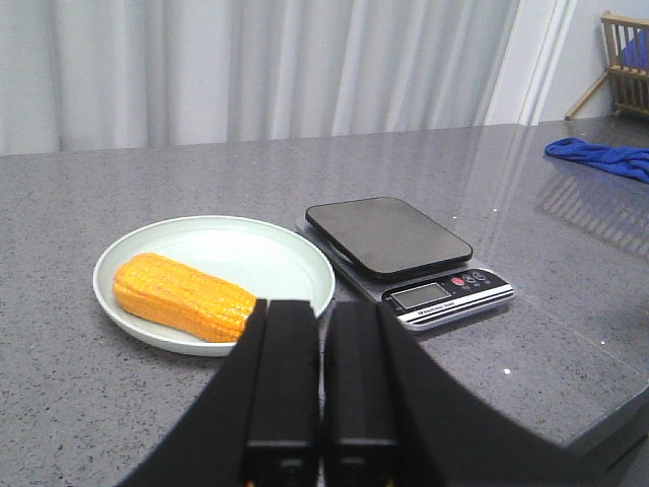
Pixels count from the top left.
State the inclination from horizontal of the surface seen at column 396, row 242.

3°

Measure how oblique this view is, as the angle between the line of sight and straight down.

61°

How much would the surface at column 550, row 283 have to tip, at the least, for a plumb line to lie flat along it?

90°

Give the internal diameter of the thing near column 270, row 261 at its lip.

0.19 meters

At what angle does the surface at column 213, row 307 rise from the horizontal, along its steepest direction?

29°

